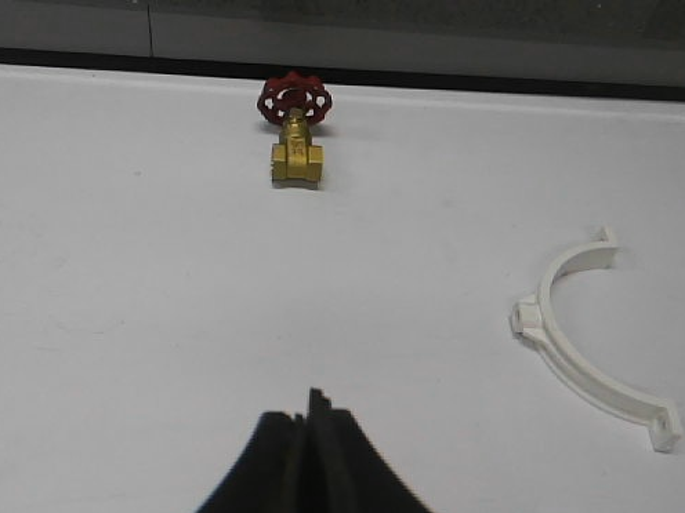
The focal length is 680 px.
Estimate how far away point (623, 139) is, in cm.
53.4
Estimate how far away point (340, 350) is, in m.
0.383
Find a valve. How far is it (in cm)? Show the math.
Pixel: (294, 102)
Endpoints: (291, 177), (295, 71)
Apparent size = √((295 − 291)² + (177 − 71)²) = 106 px
True size ≈ 7.5 cm
Distance from the camera = focal length × true size ÷ apparent size = 680 × 7.5 ÷ 106 = 48.1 cm
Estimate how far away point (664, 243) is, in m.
0.465
